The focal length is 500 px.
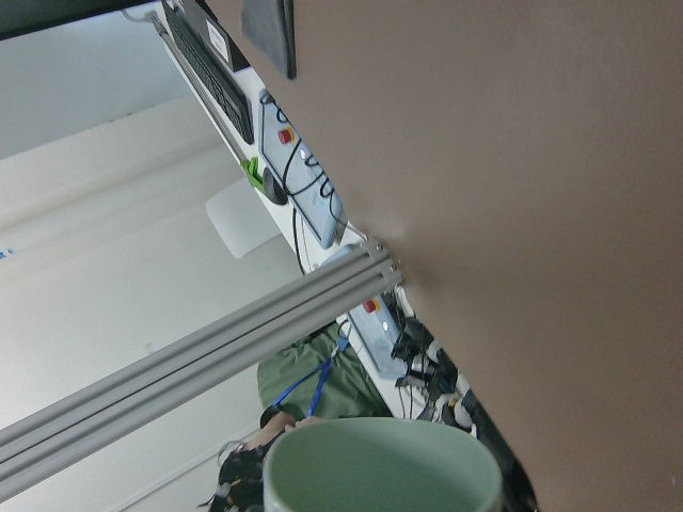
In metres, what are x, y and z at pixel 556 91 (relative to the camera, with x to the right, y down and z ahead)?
(0.140, -0.109, 0.323)

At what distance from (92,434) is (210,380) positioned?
0.126 meters

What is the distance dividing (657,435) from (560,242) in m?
0.168

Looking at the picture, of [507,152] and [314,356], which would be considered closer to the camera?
[507,152]

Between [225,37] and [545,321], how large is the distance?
744 mm

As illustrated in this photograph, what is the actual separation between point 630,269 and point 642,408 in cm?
12.3

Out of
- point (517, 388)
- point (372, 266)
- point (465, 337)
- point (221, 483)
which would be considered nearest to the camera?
point (517, 388)

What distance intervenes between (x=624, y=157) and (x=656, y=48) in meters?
0.065

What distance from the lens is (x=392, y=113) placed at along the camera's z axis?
1.630 ft

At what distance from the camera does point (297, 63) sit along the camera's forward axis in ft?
2.063

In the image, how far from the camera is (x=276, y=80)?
0.708m

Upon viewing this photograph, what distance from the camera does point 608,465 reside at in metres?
0.449

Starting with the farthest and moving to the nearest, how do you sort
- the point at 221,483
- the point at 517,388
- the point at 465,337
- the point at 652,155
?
the point at 221,483 > the point at 465,337 > the point at 517,388 > the point at 652,155

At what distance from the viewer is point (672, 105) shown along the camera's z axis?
26.5 cm

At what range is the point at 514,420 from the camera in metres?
0.557

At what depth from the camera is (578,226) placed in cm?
35.9

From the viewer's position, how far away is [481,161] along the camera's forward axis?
1.359 feet

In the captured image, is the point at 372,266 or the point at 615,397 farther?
the point at 372,266

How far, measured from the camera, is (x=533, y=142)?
0.359 m

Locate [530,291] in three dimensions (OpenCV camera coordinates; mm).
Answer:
(166, 29, 437)

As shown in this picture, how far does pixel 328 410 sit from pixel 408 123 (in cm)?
118.5

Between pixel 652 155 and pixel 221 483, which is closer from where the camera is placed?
pixel 652 155

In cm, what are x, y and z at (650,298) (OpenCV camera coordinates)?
(20.8, 2.7, 33.5)
